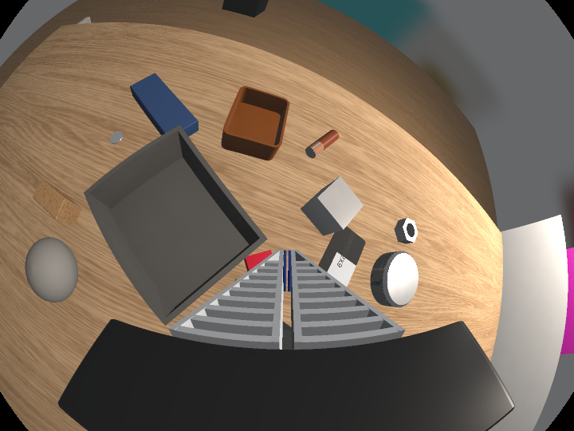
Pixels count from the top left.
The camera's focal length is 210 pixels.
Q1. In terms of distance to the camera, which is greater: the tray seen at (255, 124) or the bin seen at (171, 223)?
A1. tray

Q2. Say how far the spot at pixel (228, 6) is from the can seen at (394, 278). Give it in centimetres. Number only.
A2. 279.4

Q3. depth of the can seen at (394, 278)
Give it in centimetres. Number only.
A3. 25.6

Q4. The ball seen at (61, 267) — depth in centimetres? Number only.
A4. 11.2

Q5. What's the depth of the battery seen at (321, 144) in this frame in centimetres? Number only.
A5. 28.6

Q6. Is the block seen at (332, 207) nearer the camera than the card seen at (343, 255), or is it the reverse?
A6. block

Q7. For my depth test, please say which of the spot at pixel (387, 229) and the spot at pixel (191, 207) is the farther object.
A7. spot at pixel (387, 229)

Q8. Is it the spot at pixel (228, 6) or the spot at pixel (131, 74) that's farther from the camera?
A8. spot at pixel (228, 6)

